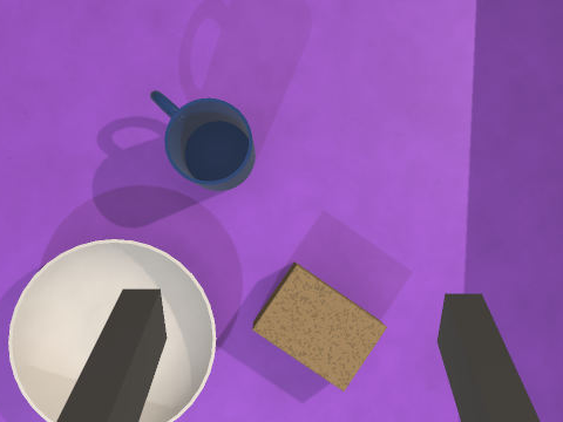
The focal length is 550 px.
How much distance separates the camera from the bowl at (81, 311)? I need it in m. Its depth is about 0.540 m.
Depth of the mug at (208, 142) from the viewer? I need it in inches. 21.5 in or so.
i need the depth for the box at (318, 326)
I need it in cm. Approximately 50.3 cm.
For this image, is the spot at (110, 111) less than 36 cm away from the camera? No.
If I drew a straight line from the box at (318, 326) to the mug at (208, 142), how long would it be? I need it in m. approx 0.208 m
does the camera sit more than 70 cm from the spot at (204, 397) No.
